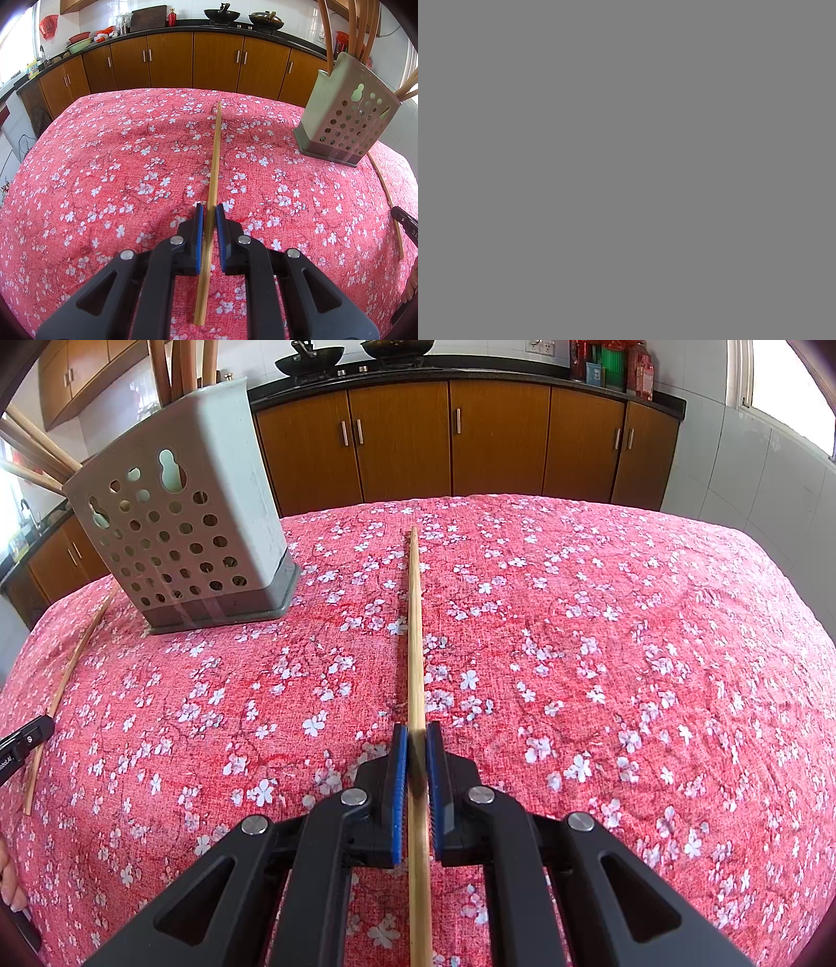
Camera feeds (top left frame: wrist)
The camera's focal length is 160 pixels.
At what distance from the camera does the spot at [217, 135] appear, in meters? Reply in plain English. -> In this image, the depth of the spot at [217, 135] is roughly 0.182 meters.
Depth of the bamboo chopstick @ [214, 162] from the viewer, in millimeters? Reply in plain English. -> The estimated depth of the bamboo chopstick @ [214, 162] from the camera is 154 millimeters.
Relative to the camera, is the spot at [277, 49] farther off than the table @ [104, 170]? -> Yes
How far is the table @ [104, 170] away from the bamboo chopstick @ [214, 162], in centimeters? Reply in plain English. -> Taking depth into account, the table @ [104, 170] and the bamboo chopstick @ [214, 162] are 11.7 centimeters apart.
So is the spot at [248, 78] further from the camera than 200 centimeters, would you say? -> No
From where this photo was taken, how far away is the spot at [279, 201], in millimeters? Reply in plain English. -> The distance between the lens and the spot at [279, 201] is 137 millimeters.
